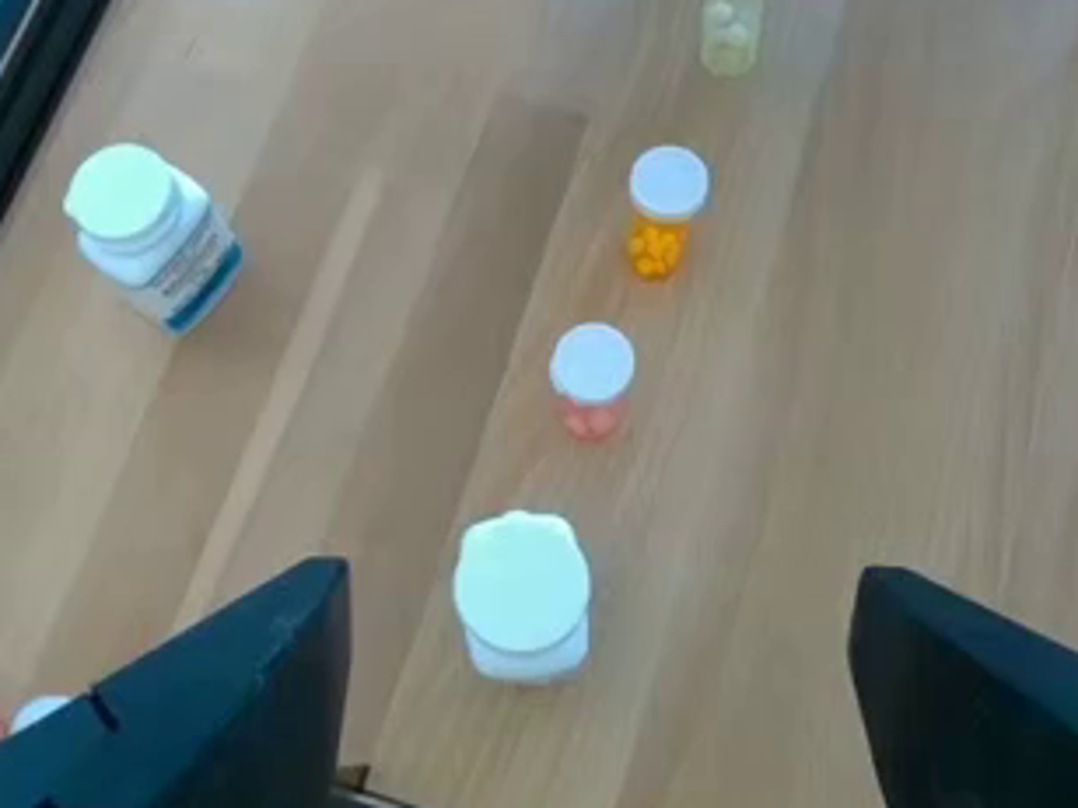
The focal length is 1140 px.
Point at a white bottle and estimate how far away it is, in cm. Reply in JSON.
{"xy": [155, 236], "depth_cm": 42.8}
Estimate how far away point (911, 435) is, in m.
0.425
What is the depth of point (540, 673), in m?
0.352
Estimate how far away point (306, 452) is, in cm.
48.0
